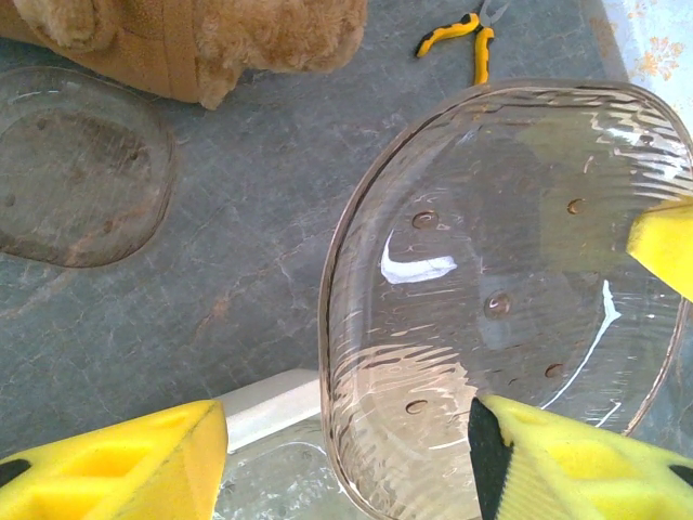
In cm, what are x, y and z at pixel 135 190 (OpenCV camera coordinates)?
(-16.3, -5.6, 33.6)

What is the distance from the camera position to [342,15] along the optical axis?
0.287m

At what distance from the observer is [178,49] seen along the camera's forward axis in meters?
0.284

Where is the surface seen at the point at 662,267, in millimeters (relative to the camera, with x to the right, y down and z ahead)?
(112, 2, 147)

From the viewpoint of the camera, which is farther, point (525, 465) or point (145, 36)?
point (145, 36)

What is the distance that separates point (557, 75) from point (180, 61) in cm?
46.1

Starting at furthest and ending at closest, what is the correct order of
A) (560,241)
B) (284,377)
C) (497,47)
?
(497,47)
(284,377)
(560,241)

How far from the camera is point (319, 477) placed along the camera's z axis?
346 millimetres

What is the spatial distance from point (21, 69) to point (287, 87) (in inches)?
8.14

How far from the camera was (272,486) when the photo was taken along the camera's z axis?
333 millimetres

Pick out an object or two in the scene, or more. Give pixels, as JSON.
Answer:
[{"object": "raised plate", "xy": [498, 271]}]

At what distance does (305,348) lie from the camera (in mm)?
366

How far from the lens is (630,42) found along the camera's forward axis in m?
0.584

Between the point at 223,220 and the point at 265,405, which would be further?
the point at 223,220

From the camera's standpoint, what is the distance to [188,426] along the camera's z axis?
77 millimetres

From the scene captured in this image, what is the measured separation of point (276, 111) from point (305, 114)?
0.091ft

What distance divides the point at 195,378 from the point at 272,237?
130 millimetres

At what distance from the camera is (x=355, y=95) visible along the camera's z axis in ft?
1.380
